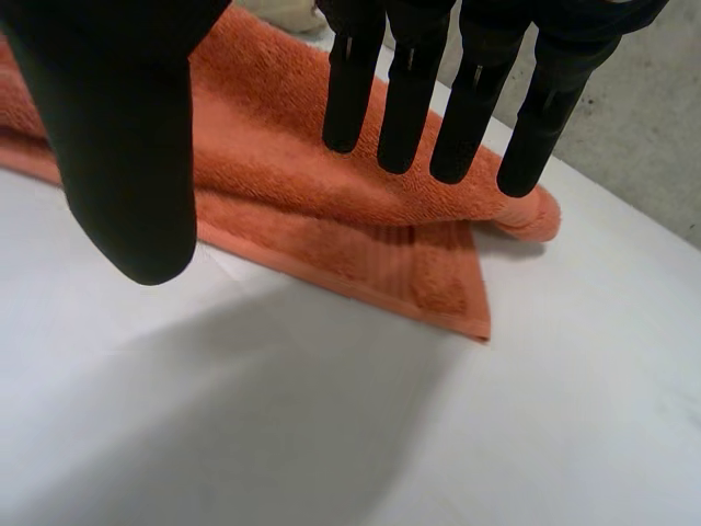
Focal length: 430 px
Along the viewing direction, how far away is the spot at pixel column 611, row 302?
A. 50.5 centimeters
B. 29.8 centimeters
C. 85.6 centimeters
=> B
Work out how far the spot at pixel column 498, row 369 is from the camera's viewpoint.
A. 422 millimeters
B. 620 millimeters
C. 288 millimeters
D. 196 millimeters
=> D
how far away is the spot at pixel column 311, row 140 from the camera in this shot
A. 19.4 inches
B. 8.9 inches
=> B
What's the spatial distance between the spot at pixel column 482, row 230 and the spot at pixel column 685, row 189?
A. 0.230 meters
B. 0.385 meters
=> B
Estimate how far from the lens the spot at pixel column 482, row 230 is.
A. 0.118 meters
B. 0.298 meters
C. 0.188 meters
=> B
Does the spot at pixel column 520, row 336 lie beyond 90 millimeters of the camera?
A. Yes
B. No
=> A
